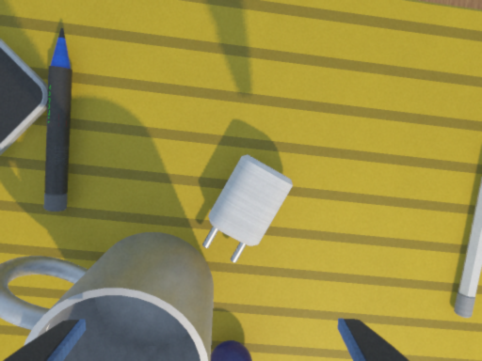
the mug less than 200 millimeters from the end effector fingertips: yep
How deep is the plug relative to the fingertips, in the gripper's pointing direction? Looking down the gripper's axis, the fingertips are behind the plug by 68 millimeters.
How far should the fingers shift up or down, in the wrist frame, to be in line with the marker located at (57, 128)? The up/down offset of the marker located at (57, 128) from the tool axis, in the gripper's own frame, is 72 millimeters up.
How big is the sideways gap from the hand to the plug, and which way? Compared with the fingertips, the plug sits off to the side by 15 millimeters right.
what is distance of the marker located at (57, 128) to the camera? The estimated depth of the marker located at (57, 128) from the camera is 199 millimeters.
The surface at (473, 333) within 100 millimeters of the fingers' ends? nope
